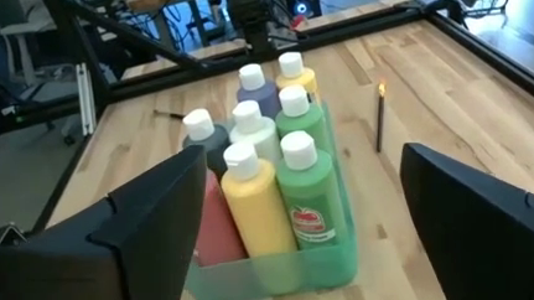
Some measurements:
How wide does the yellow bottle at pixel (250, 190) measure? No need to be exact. 5 cm
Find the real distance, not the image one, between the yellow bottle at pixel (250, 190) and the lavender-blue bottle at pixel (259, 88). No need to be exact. 16 cm
